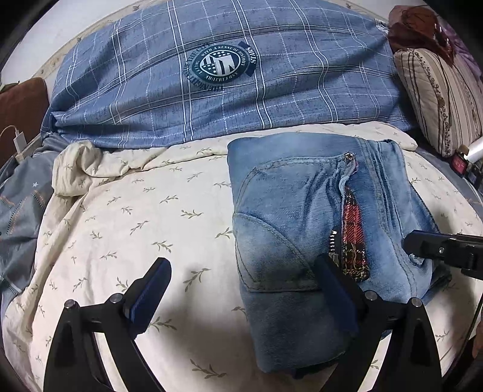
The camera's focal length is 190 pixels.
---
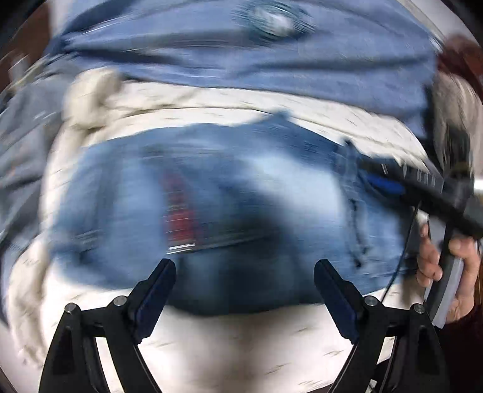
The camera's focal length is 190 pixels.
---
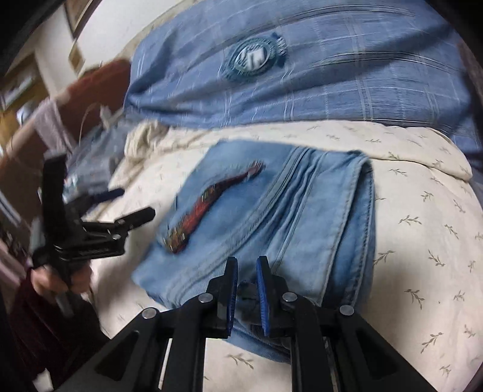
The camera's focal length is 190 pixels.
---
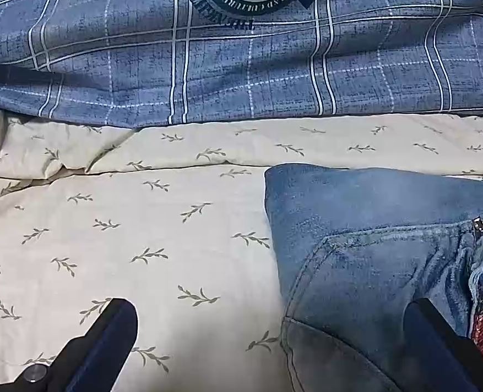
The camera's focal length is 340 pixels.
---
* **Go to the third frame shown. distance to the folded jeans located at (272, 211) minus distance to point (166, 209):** -12.3 cm.
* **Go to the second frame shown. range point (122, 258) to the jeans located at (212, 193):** 9.6 cm.
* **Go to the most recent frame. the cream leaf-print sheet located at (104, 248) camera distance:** 23.4 cm.
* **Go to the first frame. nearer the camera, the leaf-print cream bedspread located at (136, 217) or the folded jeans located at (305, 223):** The folded jeans.
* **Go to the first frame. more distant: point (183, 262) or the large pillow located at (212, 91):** The large pillow located at (212, 91).
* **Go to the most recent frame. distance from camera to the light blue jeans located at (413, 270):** 14.4 cm.
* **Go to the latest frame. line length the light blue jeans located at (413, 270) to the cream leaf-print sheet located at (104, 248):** 20.4 cm.
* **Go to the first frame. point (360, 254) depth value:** 9.7 cm.
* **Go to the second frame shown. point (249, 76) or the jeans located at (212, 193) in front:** The jeans located at (212, 193).
